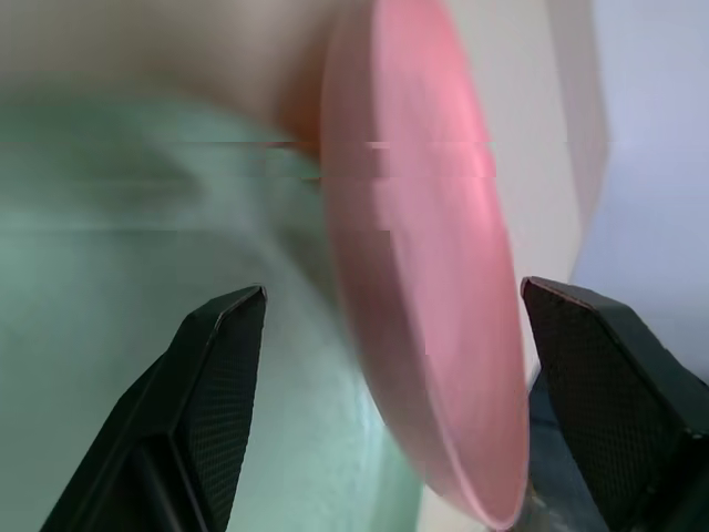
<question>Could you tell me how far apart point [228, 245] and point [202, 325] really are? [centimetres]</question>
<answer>My estimate is 5.8 cm.</answer>
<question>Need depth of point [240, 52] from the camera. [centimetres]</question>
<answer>13.5 cm.</answer>
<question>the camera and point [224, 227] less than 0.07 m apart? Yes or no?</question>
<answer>no</answer>
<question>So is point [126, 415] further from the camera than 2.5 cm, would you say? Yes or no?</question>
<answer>yes</answer>
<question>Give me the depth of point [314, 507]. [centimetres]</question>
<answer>Depth: 15.8 cm.</answer>
